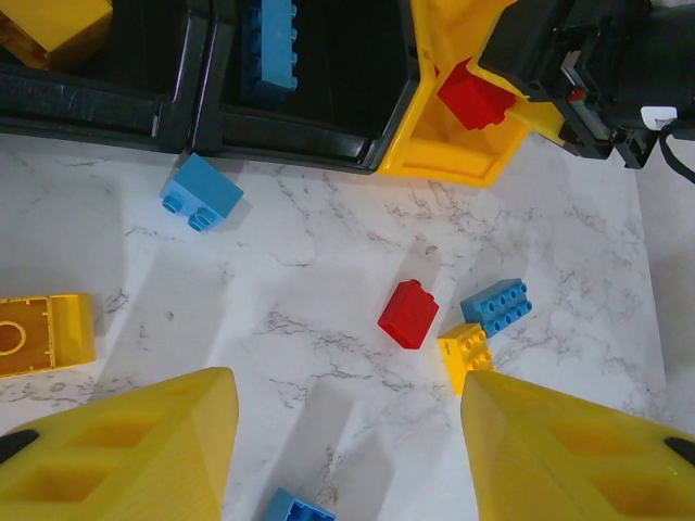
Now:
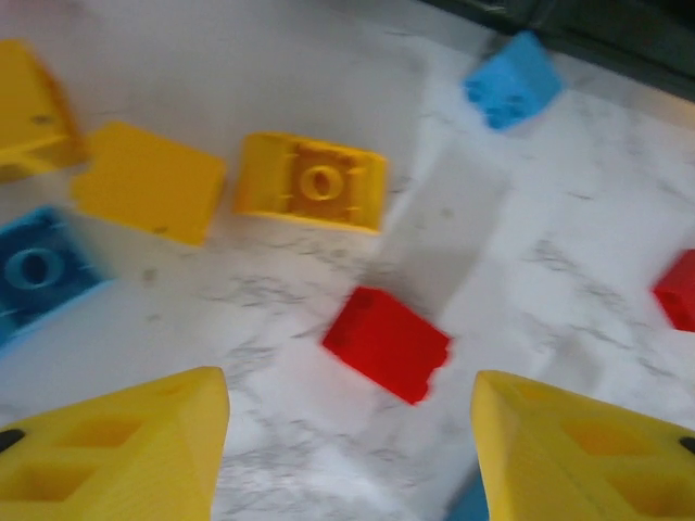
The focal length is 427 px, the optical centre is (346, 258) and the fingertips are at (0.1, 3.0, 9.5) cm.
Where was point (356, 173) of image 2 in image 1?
[47, 316]
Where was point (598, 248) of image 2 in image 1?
[325, 303]
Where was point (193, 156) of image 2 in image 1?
out of view
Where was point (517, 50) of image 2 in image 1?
[188, 170]
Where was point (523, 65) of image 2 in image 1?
[195, 183]
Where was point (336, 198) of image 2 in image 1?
[21, 349]
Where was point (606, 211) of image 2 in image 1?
[325, 270]
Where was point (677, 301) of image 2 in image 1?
[396, 328]
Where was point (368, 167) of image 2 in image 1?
[57, 308]
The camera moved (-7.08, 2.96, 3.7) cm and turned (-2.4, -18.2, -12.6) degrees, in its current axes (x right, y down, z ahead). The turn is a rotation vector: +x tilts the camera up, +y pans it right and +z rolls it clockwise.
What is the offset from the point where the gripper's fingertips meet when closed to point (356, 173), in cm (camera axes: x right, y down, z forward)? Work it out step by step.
Match in image 1: (47, 316)
Lens distortion: small
Corrected for the turn = (47, 316) rotated by (2.4, 18.2, 12.6) degrees = (214, 248)
Disparity in x = 214 - 356 = -142 px
Pixels from centre = 214 - 346 = -132 px
Depth = (focal length * move right - pixels from centre * move ahead) / disparity = (427 * (-7.08) - (-132) * 3.7) / (-142) = (-3023.16 - (-488.4)) / (-142) = -2534.76 / (-142) = 17.9 cm
Right of the camera = (x - centre x) * depth / focal length = (356 - 346) * 17.9 / 427 = 0.4 cm
Down from the camera = (y - centre y) * depth / focal length = (173 - 258) * 17.9 / 427 = -3.6 cm
From the fingertips = (right, down, depth) - fingertips = (0.4, -3.6, 17.9) - (0.1, 3.0, 9.5) = (0.3, -6.6, 8.4) cm
Between the fingers? no
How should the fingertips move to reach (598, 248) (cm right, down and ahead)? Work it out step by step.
Match in image 1: (325, 303)
Lens distortion: small
Corrected for the turn = (325, 303) rotated by (2.4, 18.2, 12.6) degrees = (454, 296)
Disparity in x = 454 - 598 = -144 px
Pixels from centre = 454 - 346 = 108 px
Depth = (focal length * move right - pixels from centre * move ahead) / disparity = (427 * (-7.08) - 108 * 3.7) / (-144) = (-3023.16 - 399.6) / (-144) = -3422.76 / (-144) = 23.8 cm
Right of the camera ~ 14.3 cm
Down from the camera ~ -0.6 cm
From the fingertips = (right, down, depth) - fingertips = (14.3, -0.6, 23.8) - (0.1, 3.0, 9.5) = (14.2, -3.6, 14.3) cm
Between the fingers? no
